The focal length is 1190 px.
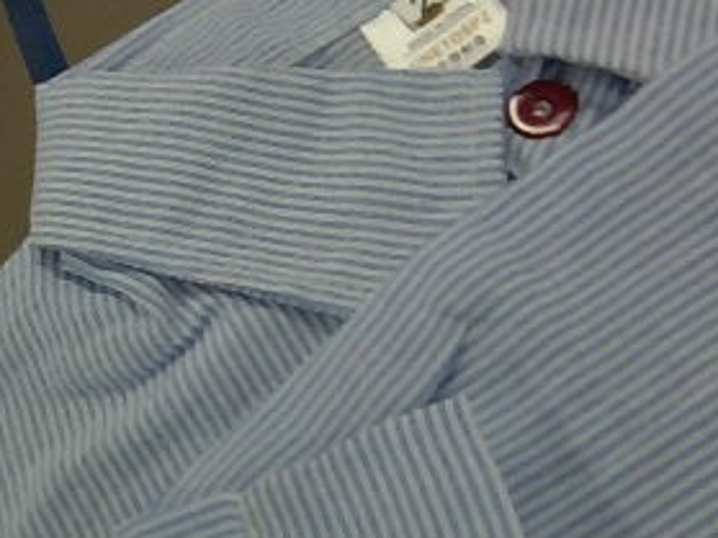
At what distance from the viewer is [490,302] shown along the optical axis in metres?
0.210

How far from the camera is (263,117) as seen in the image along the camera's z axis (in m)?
0.246

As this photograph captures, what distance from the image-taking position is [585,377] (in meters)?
0.202

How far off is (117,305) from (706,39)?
0.123 metres

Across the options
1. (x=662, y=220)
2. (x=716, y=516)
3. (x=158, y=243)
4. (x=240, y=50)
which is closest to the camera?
(x=716, y=516)

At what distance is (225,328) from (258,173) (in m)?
0.033

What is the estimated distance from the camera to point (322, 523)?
197 mm

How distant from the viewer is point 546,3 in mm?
229

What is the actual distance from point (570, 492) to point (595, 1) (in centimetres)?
9.2

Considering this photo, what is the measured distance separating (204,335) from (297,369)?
0.024 meters

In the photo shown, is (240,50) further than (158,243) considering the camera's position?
Yes

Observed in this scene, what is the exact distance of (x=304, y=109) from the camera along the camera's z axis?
245 millimetres

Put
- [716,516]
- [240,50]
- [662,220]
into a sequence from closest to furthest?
[716,516] → [662,220] → [240,50]

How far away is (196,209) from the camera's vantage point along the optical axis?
24.2 cm

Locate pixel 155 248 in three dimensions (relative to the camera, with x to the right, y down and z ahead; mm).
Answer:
(-41, -4, 241)

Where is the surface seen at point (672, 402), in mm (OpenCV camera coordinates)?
(50, 22, 195)

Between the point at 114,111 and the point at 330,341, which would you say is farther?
the point at 114,111

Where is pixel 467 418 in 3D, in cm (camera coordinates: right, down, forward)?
(1.8, 2.5, 19.7)

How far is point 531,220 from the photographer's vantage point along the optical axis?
0.216 metres

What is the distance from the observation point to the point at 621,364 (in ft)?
0.659

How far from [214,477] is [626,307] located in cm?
7.9

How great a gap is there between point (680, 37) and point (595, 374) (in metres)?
0.065
